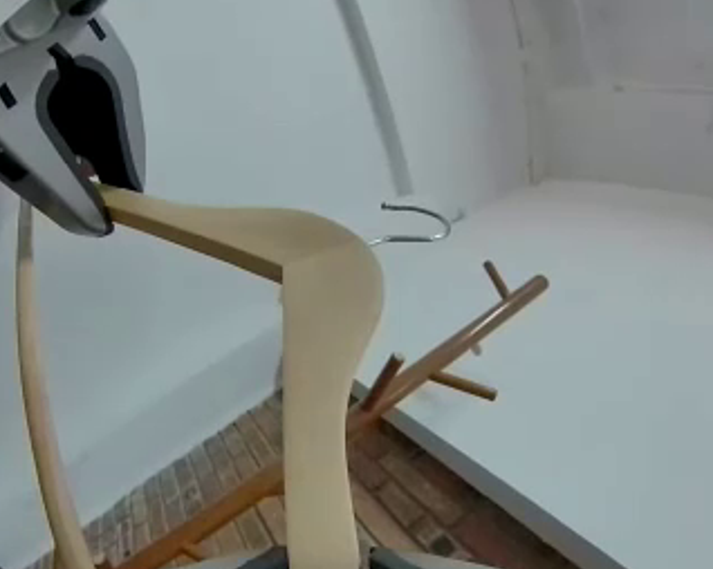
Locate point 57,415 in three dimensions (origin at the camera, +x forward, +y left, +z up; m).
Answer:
(0.668, 0.798, -0.298)

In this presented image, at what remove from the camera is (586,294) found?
71.4cm

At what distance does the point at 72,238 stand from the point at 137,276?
7.47 inches

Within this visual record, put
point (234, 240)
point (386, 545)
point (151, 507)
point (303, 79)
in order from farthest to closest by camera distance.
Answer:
point (303, 79), point (151, 507), point (386, 545), point (234, 240)

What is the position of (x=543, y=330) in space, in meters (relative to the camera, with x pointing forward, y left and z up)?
(0.652, -0.388, -0.080)

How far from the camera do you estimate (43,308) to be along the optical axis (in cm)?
66.7

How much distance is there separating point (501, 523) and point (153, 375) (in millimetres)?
902

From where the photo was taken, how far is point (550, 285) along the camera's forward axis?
2.592 ft

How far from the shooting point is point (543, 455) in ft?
1.34

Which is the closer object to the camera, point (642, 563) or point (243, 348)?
point (642, 563)

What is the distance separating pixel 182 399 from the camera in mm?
851

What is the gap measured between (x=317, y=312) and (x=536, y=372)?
22.27 inches

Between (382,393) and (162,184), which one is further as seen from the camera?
(162,184)

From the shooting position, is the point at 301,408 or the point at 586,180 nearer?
the point at 301,408

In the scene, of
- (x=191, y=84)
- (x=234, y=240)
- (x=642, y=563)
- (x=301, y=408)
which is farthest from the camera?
(x=191, y=84)

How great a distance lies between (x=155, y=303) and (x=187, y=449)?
1.448 ft

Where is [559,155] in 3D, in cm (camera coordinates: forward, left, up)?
(151.1, -94.8, 65.1)

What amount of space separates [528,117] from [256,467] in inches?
70.10

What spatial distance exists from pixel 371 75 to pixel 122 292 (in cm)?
100.1

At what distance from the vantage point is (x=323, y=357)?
117 mm

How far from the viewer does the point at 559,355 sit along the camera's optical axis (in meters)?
0.58

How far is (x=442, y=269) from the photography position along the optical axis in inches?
40.84

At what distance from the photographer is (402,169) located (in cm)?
119.1
